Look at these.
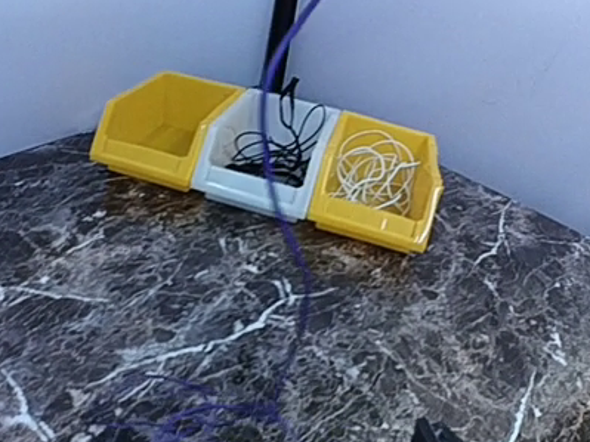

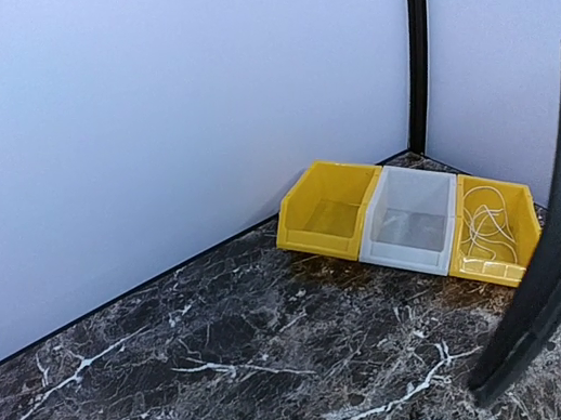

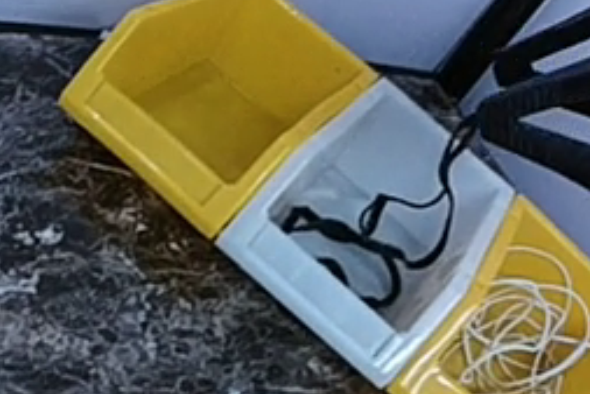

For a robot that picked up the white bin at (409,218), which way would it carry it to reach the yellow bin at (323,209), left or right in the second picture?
left
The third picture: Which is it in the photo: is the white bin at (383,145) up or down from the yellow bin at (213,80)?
down
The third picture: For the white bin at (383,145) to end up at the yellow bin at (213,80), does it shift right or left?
left
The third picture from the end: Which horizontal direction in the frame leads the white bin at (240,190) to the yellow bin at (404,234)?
right
